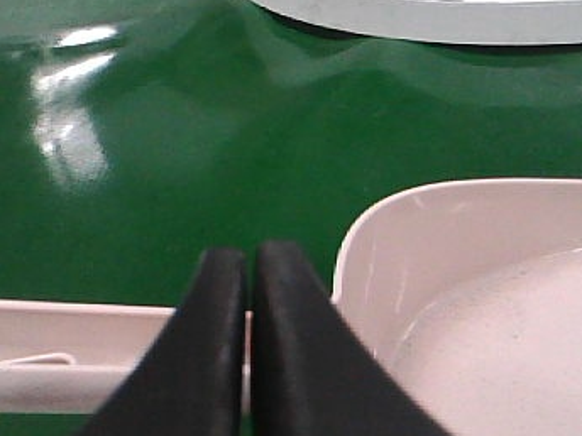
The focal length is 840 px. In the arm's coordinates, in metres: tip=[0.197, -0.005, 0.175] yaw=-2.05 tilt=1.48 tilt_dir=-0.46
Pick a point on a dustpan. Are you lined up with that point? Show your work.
Dustpan: at (538, 348)
Spot straight below the gripper: below the image
Gap right in the image: about 0.093 m
Gap up in the image: about 0.146 m
Image right, in the arm's axes = (cos(yaw), sin(yaw)) = (cos(-2.05), sin(-2.05)) = (-0.461, -0.887)
Image up, in the arm's axes = (-sin(yaw), cos(yaw)) = (0.887, -0.461)
Move = gap right * image right + gap up * image up = 0.093 * (-0.461, -0.887) + 0.146 * (0.887, -0.461) = (0.087, -0.150) m
Target = tip + move = (0.197, -0.005) + (0.087, -0.150) = (0.284, -0.155) m
Distance to move = sqrt(0.087^2 + (-0.150)^2) = 0.173 m
Lined up (within 0.02 m)? 0.173 >= 0.02, so no
